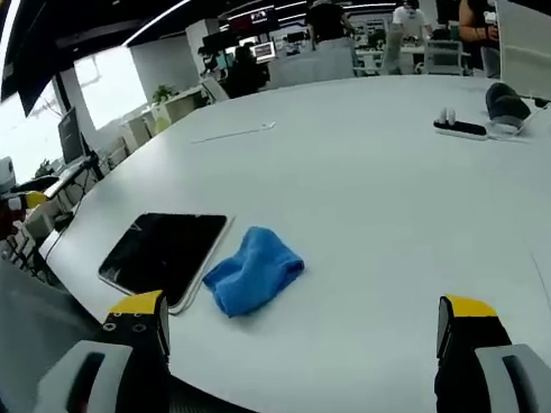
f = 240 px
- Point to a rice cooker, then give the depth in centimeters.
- No rice cooker in this image.
- Find the cleaning cloth. Give the pixel, then the depth in centimeters.
- (253, 271), 22.4 cm
- Where in the image can you see any table?
- (392, 244)
